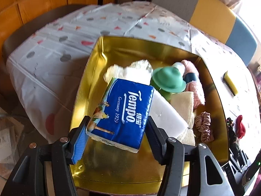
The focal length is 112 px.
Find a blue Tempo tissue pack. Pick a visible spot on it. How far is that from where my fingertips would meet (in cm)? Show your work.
Where the fingertips would meet: pixel (117, 117), depth ≈ 13.1 cm
Blue Tempo tissue pack: pixel (123, 111), depth ≈ 10.2 cm
Forward = object depth - fingertip depth = 10.2 - 13.1 = -2.9 cm
Right of the fingertips ≈ 0.6 cm
Down from the fingertips ≈ -1.3 cm
Total distance = √(forward² + right² + down²) = √((-2.9)² + 0.6² + (-1.3)²) = 3.2 cm
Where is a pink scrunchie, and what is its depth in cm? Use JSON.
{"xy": [203, 124], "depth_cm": 15.6}
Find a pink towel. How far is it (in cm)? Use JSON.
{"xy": [195, 88], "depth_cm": 18.6}
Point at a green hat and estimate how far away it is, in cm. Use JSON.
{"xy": [167, 80], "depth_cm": 19.4}
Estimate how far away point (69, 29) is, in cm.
33.0
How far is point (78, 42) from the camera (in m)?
0.291
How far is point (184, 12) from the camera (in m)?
0.636
